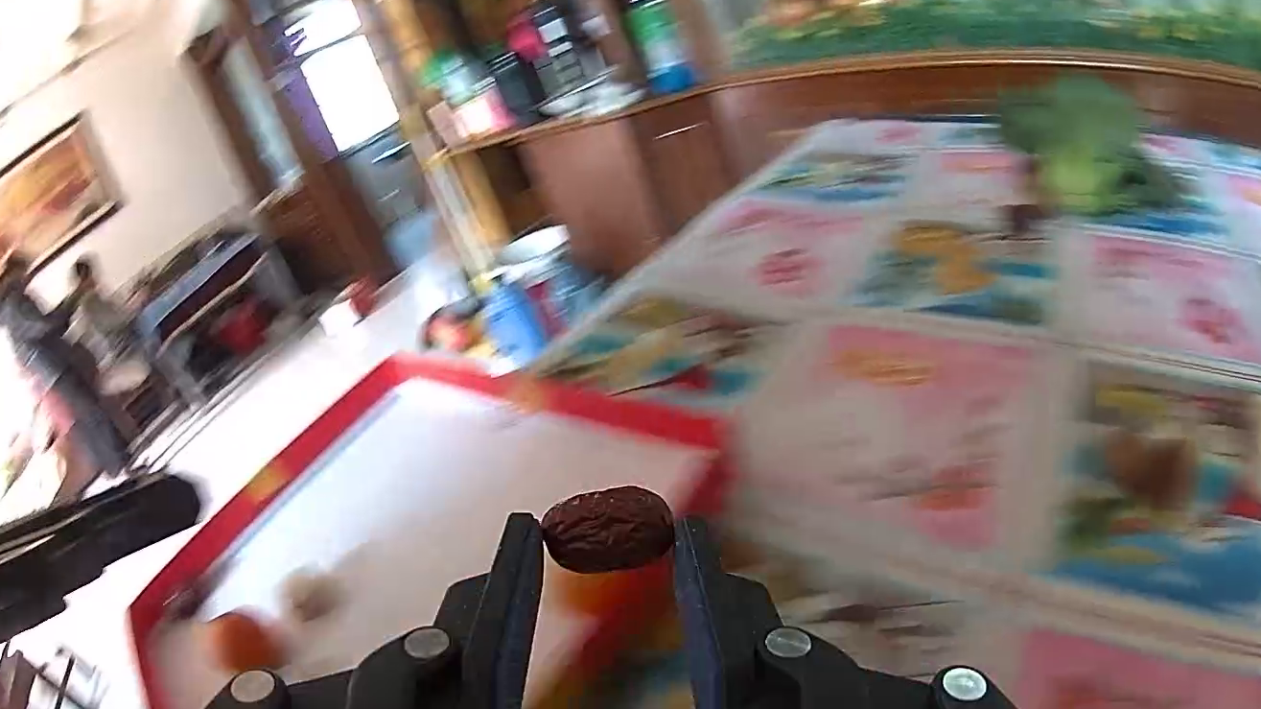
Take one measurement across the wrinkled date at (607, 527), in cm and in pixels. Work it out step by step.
Actual size ≈ 1.7 cm
Opposite edges: (601, 490), (615, 570)
Size in pixels = √((615 − 601)² + (570 − 490)²) = 81 px
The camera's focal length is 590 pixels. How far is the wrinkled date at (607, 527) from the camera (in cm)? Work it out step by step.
Depth = focal length × actual size / size in pixels = 590 × 1.7 / 81 = 12.4 cm
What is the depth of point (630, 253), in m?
1.629
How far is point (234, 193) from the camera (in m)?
3.876
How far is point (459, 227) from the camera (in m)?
2.057
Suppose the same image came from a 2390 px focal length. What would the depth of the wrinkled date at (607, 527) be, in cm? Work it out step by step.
Depth = focal length × actual size / size in pixels = 2390 × 1.7 / 81 = 50.2 cm
